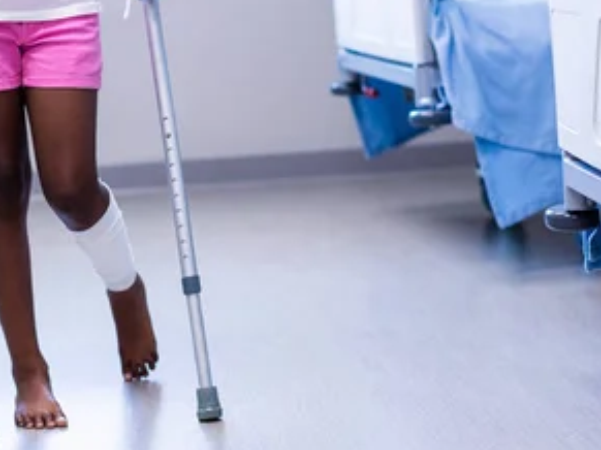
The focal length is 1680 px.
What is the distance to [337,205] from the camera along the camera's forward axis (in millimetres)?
5514

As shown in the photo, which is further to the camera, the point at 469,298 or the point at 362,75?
the point at 362,75

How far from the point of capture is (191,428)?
9.68 ft

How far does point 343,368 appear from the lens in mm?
3336

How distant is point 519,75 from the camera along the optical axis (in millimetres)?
4324

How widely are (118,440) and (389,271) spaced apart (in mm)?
1552

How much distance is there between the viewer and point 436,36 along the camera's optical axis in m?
4.50

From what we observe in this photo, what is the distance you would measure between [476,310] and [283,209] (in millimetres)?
1763

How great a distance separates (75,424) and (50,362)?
1.66 feet

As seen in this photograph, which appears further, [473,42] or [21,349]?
[473,42]

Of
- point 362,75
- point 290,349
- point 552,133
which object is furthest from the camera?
point 362,75

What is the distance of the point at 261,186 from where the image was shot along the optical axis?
6054 millimetres

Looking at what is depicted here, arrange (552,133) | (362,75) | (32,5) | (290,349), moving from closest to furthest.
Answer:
(32,5) → (290,349) → (552,133) → (362,75)

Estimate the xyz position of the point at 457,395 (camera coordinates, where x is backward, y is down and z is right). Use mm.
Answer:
(-3091, 310, 285)

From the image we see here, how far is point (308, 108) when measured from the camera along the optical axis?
20.2 ft

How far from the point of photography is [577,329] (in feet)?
11.7

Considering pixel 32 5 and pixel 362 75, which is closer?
pixel 32 5

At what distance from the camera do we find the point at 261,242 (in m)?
4.87

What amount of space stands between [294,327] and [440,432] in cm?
93

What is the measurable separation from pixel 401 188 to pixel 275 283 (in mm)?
1633

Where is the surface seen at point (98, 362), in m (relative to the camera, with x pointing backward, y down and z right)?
(-3.49, 0.29, -0.42)

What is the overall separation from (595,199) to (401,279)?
131cm

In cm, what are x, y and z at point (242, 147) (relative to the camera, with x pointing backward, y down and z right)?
(-613, -28, -21)
